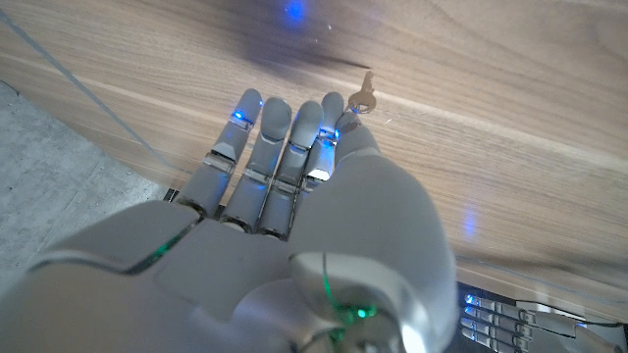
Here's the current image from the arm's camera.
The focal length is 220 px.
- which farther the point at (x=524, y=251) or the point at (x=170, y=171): The point at (x=170, y=171).
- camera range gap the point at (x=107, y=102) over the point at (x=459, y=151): 13.1 cm.
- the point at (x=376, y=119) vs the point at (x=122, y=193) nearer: The point at (x=376, y=119).
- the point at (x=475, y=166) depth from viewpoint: 22.5 cm.
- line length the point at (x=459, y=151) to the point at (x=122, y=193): 88.7 cm.
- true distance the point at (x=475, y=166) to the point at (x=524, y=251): 26.7 cm.
